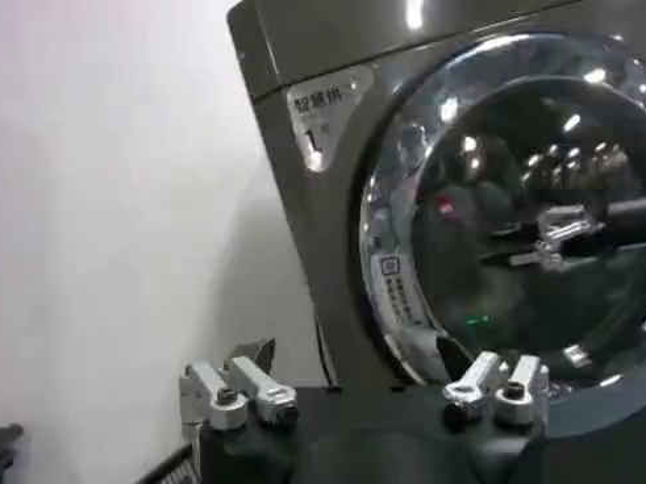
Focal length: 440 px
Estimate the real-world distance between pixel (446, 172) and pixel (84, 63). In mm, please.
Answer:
Approximately 1182mm.
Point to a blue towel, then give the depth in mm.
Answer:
Not in view.
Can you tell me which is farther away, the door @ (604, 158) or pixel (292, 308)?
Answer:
Pixel (292, 308).
